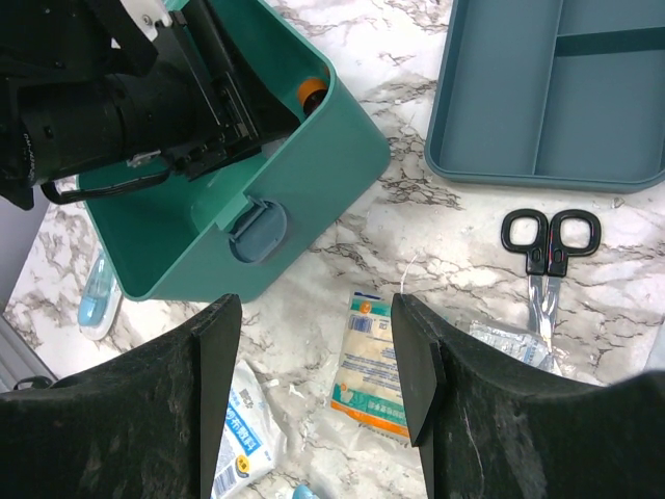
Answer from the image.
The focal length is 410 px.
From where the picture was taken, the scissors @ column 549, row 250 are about twenty-eight centimetres away.
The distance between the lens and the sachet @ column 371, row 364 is thirty-one centimetres.
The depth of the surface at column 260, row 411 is thirty-five centimetres.
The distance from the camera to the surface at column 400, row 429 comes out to twenty-nine centimetres.
